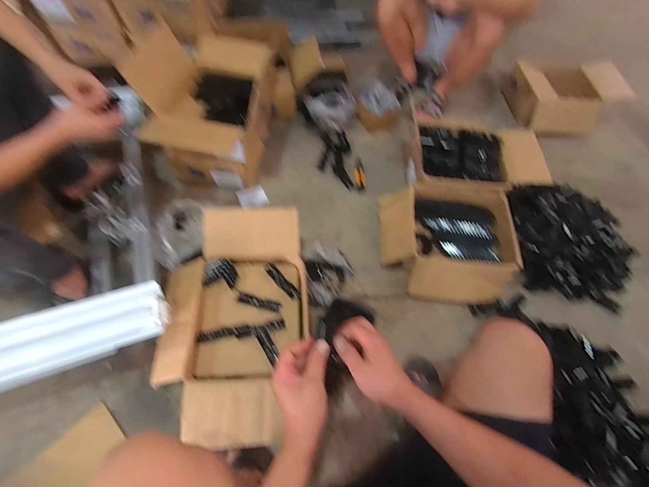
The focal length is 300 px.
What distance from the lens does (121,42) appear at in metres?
1.144

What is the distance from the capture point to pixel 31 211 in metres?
0.805

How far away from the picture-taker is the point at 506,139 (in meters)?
1.080

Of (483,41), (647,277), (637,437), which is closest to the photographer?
(637,437)

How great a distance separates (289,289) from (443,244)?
0.518 m

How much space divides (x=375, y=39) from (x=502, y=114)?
824 millimetres

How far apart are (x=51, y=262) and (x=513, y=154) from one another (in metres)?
1.504

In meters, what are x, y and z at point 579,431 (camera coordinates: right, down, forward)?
(0.593, 0.436, 0.691)

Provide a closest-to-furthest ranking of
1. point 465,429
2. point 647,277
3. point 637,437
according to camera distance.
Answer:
point 465,429
point 637,437
point 647,277

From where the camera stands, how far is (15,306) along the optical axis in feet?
2.876

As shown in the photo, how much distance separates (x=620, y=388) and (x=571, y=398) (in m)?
0.270

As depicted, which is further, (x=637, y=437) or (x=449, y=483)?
(x=637, y=437)

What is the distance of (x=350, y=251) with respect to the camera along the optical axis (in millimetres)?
994

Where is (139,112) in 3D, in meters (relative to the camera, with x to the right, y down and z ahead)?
(-0.639, -0.451, 1.027)

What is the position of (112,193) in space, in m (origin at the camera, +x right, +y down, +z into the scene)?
(-0.742, -0.173, 1.041)

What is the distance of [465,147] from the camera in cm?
109.7

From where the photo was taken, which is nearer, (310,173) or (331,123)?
(310,173)

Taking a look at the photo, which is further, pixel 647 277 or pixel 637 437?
pixel 647 277

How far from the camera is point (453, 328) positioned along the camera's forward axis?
90.8cm

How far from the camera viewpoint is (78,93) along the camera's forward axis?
2.250 ft

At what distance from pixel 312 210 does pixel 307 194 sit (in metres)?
0.072

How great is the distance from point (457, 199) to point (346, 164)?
0.430 metres

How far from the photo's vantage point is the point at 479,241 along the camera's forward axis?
0.972 meters
